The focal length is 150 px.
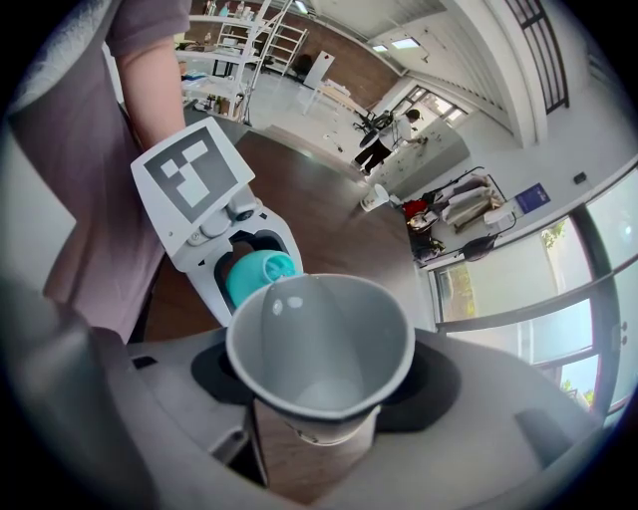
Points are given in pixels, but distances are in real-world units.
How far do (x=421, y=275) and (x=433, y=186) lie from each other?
1.672m

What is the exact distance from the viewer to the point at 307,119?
9.533ft

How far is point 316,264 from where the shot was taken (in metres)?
0.362

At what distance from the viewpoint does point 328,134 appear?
9.952 ft

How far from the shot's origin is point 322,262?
372 millimetres

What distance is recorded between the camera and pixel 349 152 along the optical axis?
3.149 m

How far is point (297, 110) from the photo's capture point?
9.484 ft

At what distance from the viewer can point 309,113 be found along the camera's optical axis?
10.106 ft

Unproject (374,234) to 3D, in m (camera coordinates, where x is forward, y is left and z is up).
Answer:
(0.521, -0.191, 0.049)

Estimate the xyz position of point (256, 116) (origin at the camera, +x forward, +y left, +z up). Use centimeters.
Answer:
(214.2, 121.4, 248.6)

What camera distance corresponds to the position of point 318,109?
3453 mm

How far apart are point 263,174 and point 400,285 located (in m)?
0.575

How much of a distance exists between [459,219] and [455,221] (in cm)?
6.1

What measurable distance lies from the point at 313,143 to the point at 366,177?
135.9 centimetres

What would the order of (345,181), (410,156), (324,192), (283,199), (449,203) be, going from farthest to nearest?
(410,156), (449,203), (345,181), (324,192), (283,199)

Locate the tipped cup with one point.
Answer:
[319, 349]

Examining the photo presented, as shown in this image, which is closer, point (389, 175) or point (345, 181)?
point (345, 181)

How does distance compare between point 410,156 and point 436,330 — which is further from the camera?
point 410,156
